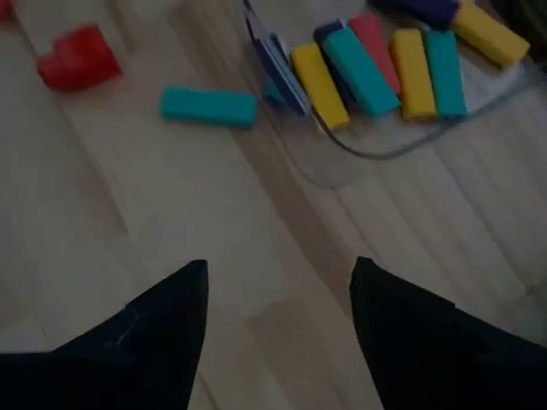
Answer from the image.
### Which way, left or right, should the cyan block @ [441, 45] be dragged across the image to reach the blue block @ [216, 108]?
left

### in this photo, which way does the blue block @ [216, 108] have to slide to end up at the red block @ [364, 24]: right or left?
right

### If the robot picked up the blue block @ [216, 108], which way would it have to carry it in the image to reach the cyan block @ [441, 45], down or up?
up

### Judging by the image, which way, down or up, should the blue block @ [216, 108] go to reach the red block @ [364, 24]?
up

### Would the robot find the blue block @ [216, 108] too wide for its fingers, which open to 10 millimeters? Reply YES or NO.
YES

